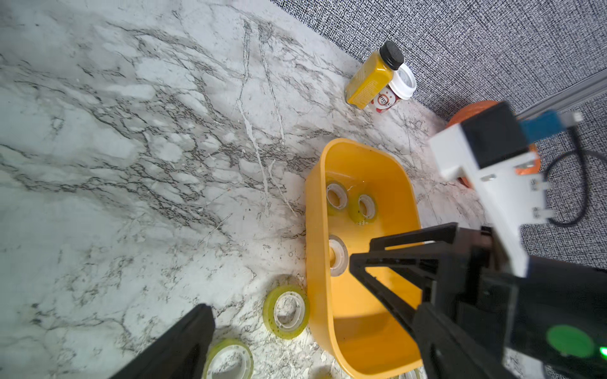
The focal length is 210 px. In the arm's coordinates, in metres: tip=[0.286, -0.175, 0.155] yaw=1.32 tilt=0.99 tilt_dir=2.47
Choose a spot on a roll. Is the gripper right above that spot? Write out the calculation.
Roll: at (285, 329)
Spot straight below the gripper: (234, 299)
Error right in the picture: about 0.050 m
Error up in the picture: about -0.025 m
Picture right, in the arm's axes = (cos(yaw), sin(yaw)) = (cos(1.32), sin(1.32)) = (0.248, 0.969)
Picture up, in the arm's axes = (-sin(yaw), cos(yaw)) = (-0.969, 0.248)
Move = error right * picture right + error up * picture up = 0.050 * (0.248, 0.969) + (-0.025) * (-0.969, 0.248) = (0.037, 0.042) m
Target = tip + move = (0.286, -0.175) + (0.037, 0.042) = (0.323, -0.133) m
Distance to move = sqrt(0.037^2 + 0.042^2) = 0.056 m
Lined up (within 0.02 m)? 0.056 >= 0.02, so no
